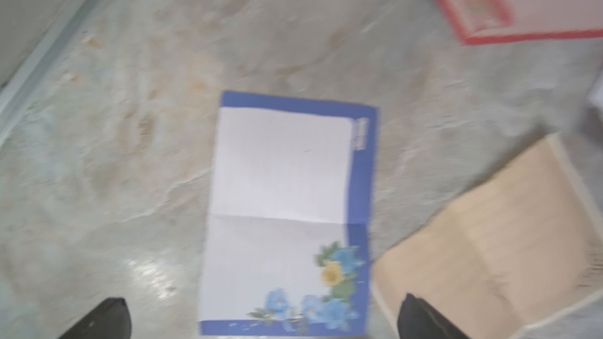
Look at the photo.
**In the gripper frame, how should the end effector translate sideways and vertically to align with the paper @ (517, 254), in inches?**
right by 8.1 in and down by 3.7 in

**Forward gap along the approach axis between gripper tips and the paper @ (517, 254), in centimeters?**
11.1 cm

